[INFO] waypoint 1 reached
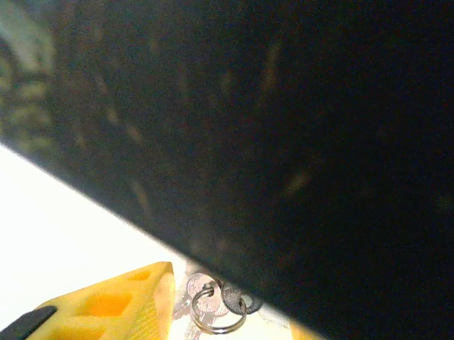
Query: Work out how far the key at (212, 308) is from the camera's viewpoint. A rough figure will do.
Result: That's 11 cm.
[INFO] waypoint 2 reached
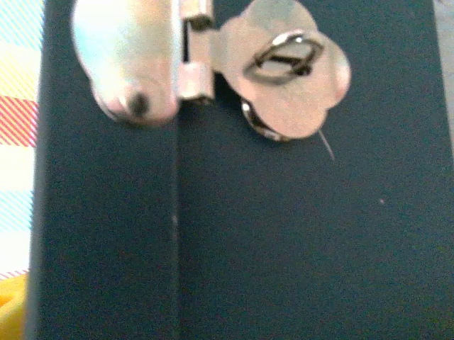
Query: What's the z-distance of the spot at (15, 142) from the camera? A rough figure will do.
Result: 51 cm.
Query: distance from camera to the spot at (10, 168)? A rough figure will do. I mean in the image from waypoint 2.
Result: About 51 cm.
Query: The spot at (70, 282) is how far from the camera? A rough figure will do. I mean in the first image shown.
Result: About 14 cm.
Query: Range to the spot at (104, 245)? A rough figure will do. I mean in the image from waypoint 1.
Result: About 13 cm from the camera.
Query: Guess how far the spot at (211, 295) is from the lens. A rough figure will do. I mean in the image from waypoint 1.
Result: Depth: 11 cm.
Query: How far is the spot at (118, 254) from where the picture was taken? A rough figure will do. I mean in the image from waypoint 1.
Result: About 13 cm.
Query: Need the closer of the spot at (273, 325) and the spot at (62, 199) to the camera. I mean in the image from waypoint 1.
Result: The spot at (273, 325) is closer to the camera.
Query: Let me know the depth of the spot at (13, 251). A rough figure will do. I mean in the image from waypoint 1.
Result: I'd say 15 cm.
